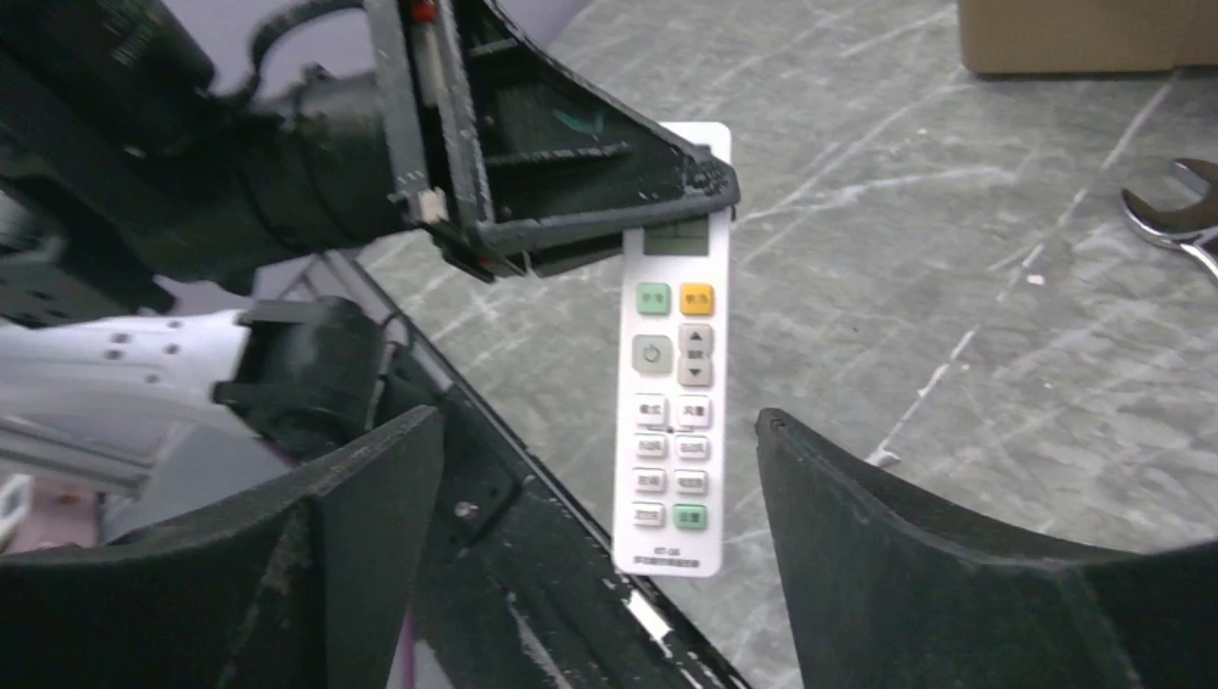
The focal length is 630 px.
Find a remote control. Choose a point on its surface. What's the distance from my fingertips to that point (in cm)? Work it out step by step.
Where the fingertips would meet: pixel (596, 420), depth ≈ 14.9 cm
Remote control: pixel (674, 254), depth ≈ 20.2 cm
Ahead = object depth − fingertip depth = 20.2 − 14.9 = 5.3 cm
Right of the fingertips ≈ 2.3 cm
Down from the fingertips ≈ -4.7 cm
Straight-line distance = √(ahead² + right² + down²) = √(5.3² + 2.3² + (-4.7)²) = 7.4 cm
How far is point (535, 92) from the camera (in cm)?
20.2
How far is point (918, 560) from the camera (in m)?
0.07
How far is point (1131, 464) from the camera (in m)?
0.27
